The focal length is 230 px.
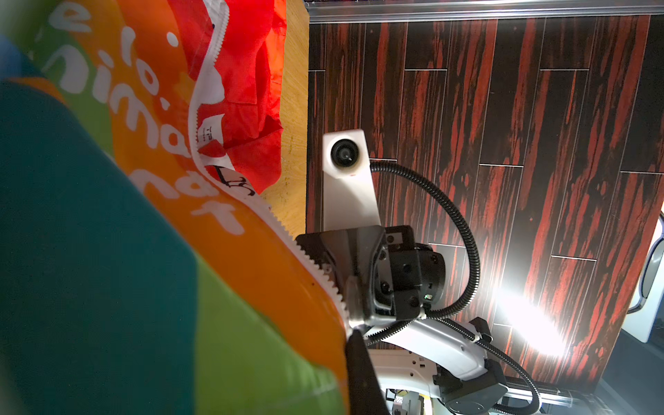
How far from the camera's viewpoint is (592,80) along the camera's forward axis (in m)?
0.580

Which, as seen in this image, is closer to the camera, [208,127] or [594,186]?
[208,127]

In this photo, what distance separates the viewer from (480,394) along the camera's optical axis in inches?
13.85

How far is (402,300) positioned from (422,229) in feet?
1.855

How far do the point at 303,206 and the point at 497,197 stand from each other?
21.55 inches

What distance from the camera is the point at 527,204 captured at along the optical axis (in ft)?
2.120

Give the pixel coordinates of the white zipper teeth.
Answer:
(315, 273)

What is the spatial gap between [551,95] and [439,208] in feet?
1.243

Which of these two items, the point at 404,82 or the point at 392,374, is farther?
the point at 404,82

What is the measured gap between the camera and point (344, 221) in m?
0.190

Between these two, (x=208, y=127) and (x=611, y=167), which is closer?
(x=208, y=127)

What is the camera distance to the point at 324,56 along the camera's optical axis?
66.4 centimetres

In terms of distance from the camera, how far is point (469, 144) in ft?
2.108

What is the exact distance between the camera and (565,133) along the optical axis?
604mm

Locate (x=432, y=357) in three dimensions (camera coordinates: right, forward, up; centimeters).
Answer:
(13.3, 34.5, -20.1)

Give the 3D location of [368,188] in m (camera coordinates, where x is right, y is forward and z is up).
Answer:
(0.020, 0.184, 0.017)

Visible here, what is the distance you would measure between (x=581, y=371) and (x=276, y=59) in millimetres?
1156

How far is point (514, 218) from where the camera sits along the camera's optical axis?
2.158 feet
